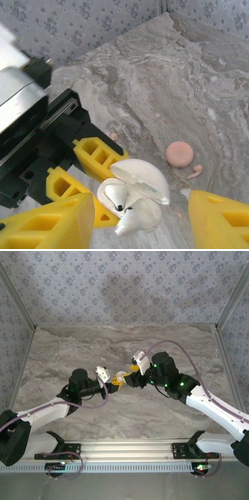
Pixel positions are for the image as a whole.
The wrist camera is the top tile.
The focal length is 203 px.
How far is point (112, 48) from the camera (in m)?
0.643
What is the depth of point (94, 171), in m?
0.160
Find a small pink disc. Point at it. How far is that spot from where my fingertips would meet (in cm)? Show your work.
Where the fingertips would meet: at (141, 201), depth ≈ 9.3 cm
Small pink disc: at (179, 154), depth ≈ 35.8 cm
Forward = object depth - fingertip depth = 35.8 - 9.3 = 26.5 cm
Right of the fingertips ≈ 7.0 cm
Down from the fingertips ≈ 1.7 cm
Straight-line distance = sqrt(forward^2 + right^2 + down^2) = sqrt(26.5^2 + 7.0^2 + 1.7^2) = 27.5 cm
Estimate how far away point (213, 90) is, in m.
0.466
